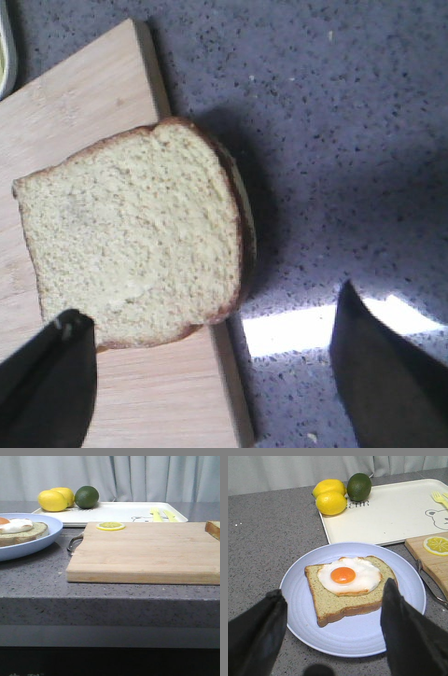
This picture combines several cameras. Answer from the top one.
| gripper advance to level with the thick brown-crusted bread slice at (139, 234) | 119 millimeters |
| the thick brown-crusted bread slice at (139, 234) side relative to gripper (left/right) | Left |
